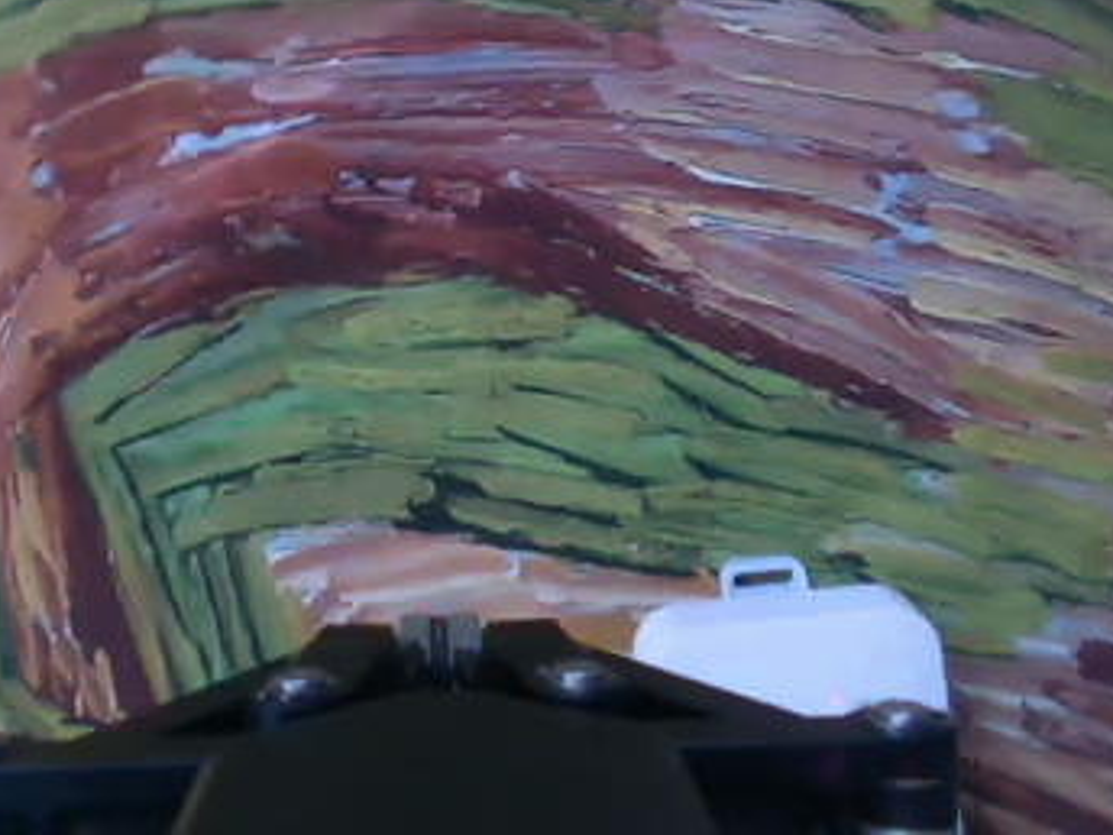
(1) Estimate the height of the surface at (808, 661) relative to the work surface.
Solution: 29 mm
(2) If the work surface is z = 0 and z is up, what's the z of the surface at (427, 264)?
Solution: 0 mm
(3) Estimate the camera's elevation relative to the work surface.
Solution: 390 mm
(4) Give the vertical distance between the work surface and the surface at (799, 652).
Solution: 29 mm
